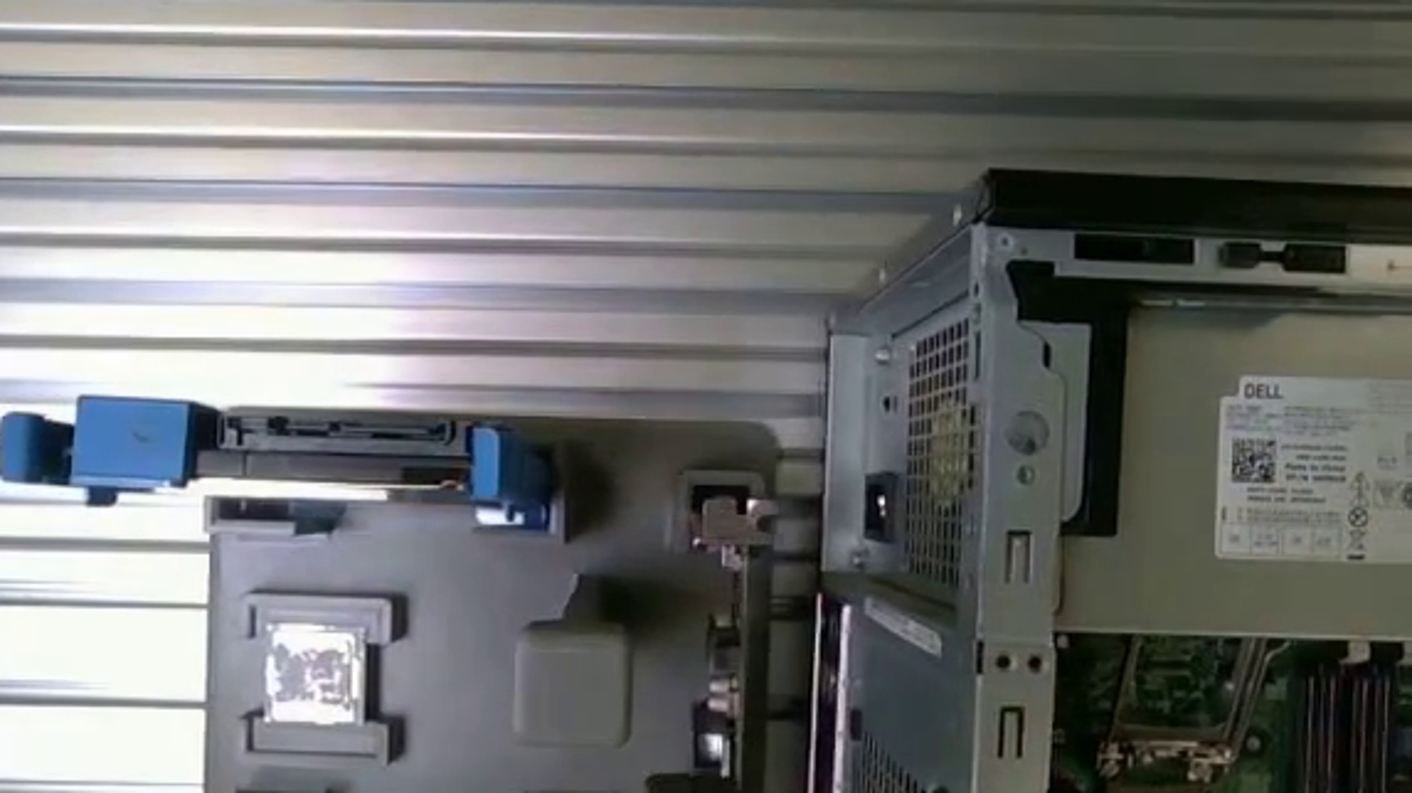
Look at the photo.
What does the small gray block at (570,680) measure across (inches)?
1.1 inches

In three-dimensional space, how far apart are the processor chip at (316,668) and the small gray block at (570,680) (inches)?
6.3 inches

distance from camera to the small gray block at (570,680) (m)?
0.235 metres

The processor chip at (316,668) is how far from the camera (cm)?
36.0 centimetres

